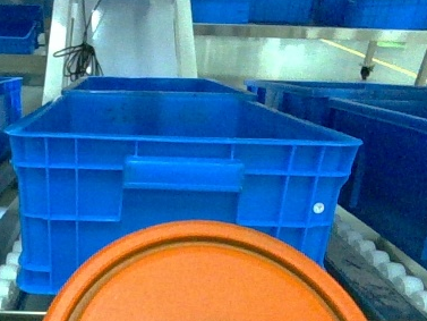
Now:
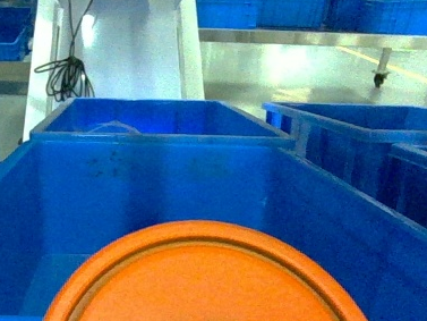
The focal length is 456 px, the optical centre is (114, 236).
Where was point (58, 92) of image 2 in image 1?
[73, 73]
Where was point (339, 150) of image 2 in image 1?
[295, 108]
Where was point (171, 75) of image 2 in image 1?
[169, 60]
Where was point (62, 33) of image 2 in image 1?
[76, 24]
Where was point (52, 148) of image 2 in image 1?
[79, 99]
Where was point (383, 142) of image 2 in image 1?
[322, 96]
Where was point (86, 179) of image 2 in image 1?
[104, 123]
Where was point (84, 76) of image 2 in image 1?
[95, 60]
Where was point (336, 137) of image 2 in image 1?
[294, 97]
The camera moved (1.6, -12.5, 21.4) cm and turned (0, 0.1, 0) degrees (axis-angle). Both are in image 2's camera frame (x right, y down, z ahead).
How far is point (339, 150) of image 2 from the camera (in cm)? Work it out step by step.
Same point in image 1: (295, 108)
Lens distortion: small
With the camera's turn undone = (295, 108) rotated by (0, -0.1, 0) degrees = (294, 108)
Shift in x = 294 - 339 = -45 px
Pixels from centre = 294 - 114 = 180 px
Depth = (focal length * move right - pixels from centre * move ahead) / shift = (456 * 1.6 - 180 * 21.4) / (-45) = (729.6 - 3852) / (-45) = -3122.4 / (-45) = 69.4 cm
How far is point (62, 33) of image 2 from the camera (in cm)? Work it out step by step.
Same point in image 1: (76, 24)
Lens distortion: small
With the camera's turn undone = (76, 24) rotated by (0, -0.1, 0) degrees = (75, 24)
Shift in x = 75 - 62 = 13 px
Pixels from centre = 75 - 114 = -39 px
Depth = (focal length * move right - pixels from centre * move ahead) / shift = (456 * 1.6 - (-39) * 21.4) / 13 = (729.6 - (-834.6)) / 13 = 1564.2 / 13 = 120.3 cm
